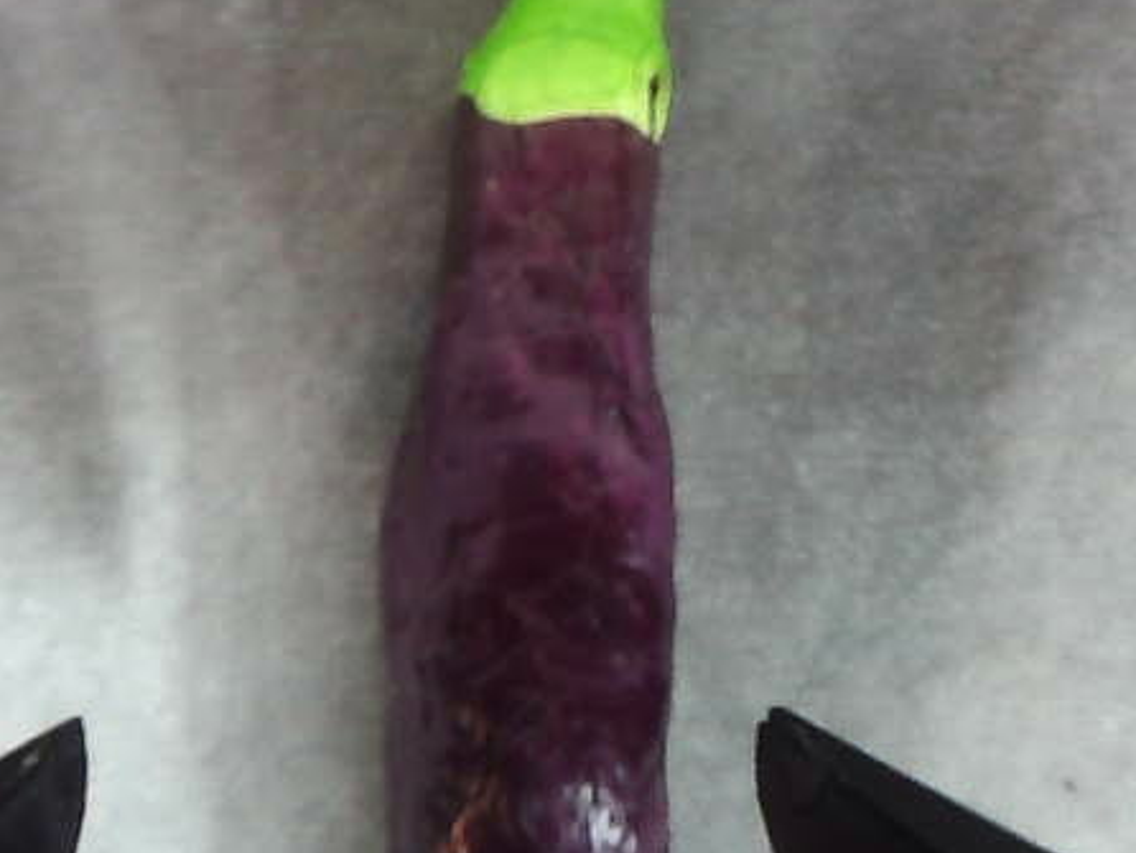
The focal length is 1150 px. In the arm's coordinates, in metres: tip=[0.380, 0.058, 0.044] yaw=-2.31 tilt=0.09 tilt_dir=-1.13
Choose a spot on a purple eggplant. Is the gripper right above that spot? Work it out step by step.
Purple eggplant: pixel (538, 670)
Where the gripper would land: (423, 752)
Offset right in the picture ≈ 0.011 m
Offset up in the picture ≈ 0.013 m
Picture right, in the arm's axes = (cos(yaw), sin(yaw)) = (cos(-2.31), sin(-2.31)) = (-0.674, -0.739)
Picture up, in the arm's axes = (-sin(yaw), cos(yaw)) = (0.739, -0.674)
Move = offset right * picture right + offset up * picture up = 0.011 * (-0.674, -0.739) + 0.013 * (0.739, -0.674) = (0.002, -0.017) m
Goal = tip + move = (0.380, 0.058) + (0.002, -0.017) = (0.382, 0.041) m
Length of the move = sqrt(0.002^2 + (-0.017)^2) = 0.017 m
Lined up (within 0.02 m)? 0.017 < 0.02, so yes
